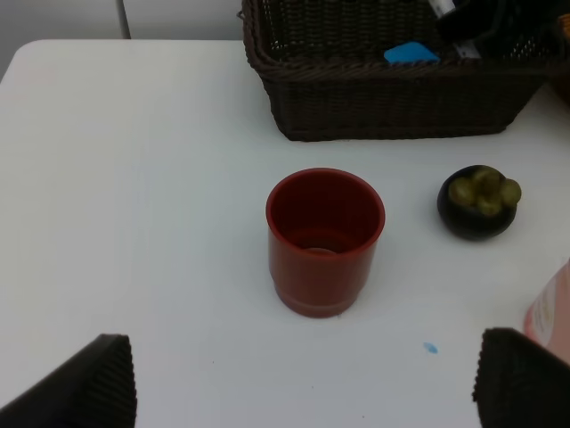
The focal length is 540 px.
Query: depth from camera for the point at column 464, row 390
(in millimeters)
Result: 380
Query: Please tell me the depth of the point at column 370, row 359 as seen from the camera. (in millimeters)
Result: 391
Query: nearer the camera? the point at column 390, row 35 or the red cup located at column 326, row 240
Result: red cup located at column 326, row 240
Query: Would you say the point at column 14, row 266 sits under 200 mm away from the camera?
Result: no
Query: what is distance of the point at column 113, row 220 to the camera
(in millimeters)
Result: 461
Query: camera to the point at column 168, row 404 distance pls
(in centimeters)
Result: 36.6
